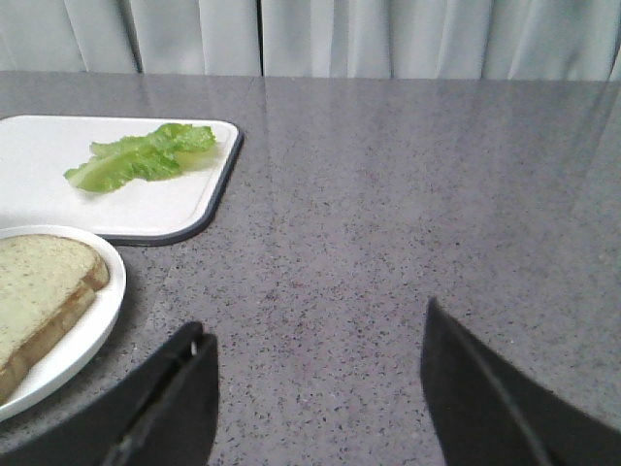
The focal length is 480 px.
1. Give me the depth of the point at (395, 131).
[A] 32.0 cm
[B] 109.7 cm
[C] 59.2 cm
[C]
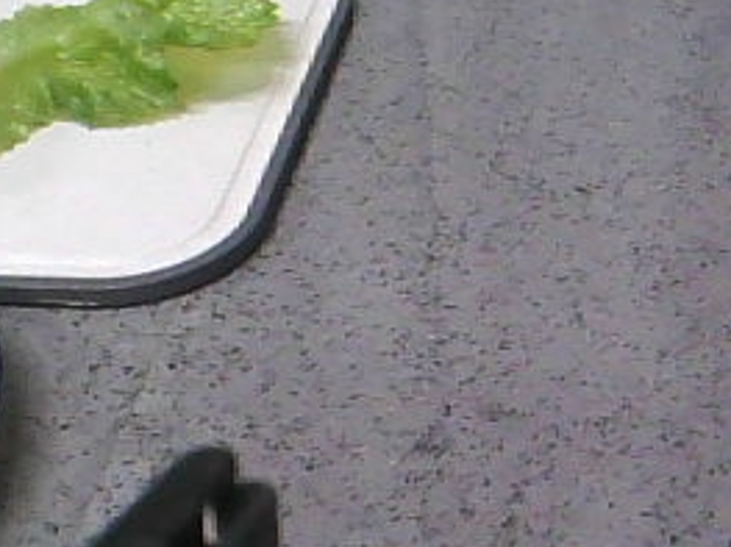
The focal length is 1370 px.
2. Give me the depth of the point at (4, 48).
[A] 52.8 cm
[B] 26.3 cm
[A]
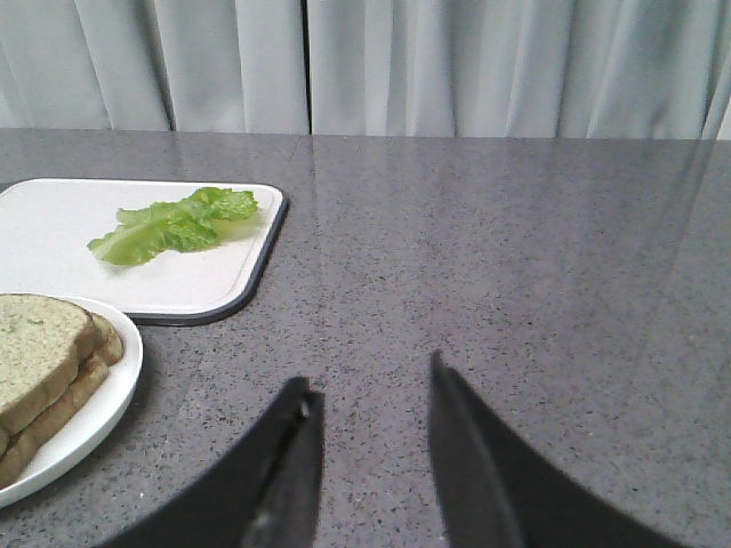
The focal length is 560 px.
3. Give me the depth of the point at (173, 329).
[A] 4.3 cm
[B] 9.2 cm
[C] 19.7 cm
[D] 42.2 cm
[D]
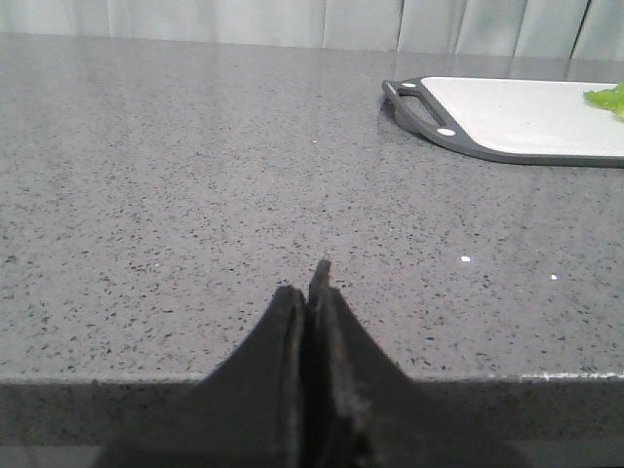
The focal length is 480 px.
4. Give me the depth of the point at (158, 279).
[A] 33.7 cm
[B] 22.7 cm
[B]
